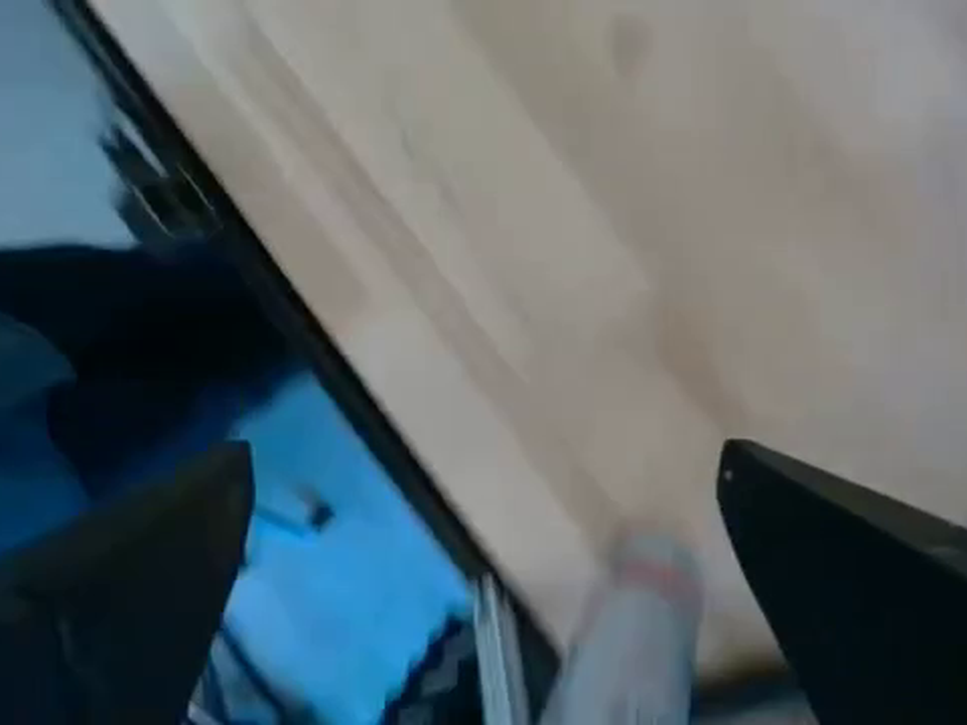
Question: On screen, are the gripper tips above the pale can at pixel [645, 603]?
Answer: Yes

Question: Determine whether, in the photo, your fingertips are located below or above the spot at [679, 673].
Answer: Above

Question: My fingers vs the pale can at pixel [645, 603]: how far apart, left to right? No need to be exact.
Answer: Right: 10 cm

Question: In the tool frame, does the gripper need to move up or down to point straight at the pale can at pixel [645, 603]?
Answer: Down

